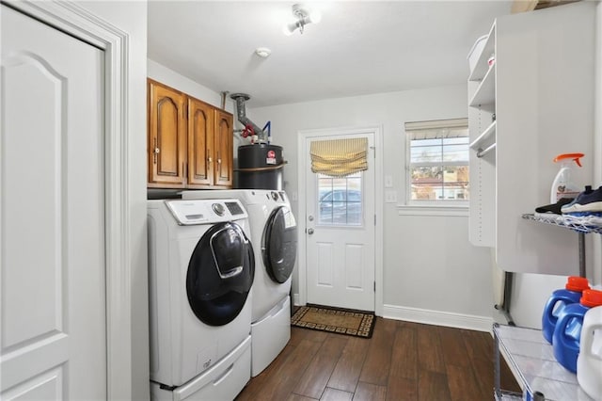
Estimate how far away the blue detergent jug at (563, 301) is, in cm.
101.1
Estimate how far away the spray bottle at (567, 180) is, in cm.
100.7
